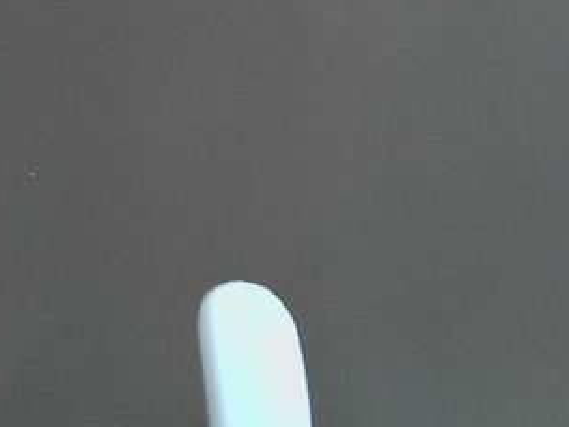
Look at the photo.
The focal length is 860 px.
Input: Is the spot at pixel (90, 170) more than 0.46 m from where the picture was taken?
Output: No.
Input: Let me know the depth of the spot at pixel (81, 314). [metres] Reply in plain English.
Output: Looking through the camera, the spot at pixel (81, 314) is about 0.245 m away.
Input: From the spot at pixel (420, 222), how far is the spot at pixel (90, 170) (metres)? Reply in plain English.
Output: distance from the spot at pixel (420, 222) to the spot at pixel (90, 170) is roughly 0.093 m
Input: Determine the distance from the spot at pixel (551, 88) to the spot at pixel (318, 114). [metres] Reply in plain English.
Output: A string stretched from the spot at pixel (551, 88) to the spot at pixel (318, 114) would measure 0.060 m.
